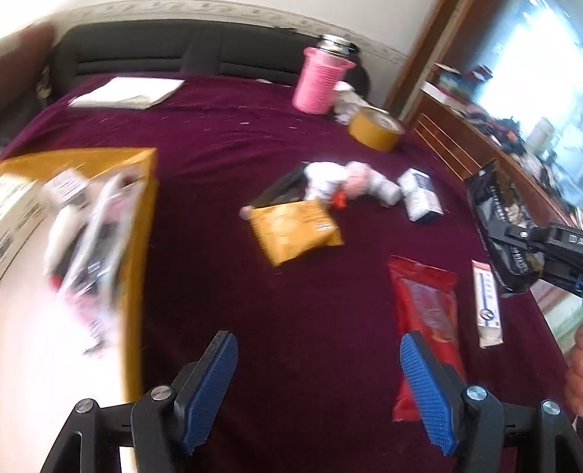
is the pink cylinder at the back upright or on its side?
upright
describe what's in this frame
Blue-tipped gripper fingers are over a cloth-covered surface with assorted packets, a yellow-rimmed tray on the left, and another gripper holding a dark packet on the right.
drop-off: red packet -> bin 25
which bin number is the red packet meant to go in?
The red packet goes in bin 25.
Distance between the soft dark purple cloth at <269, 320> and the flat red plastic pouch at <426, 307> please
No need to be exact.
15 cm.
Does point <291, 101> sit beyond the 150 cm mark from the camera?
No.
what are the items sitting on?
They're on a dark purple cloth.
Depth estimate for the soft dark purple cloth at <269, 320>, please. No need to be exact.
21 cm.
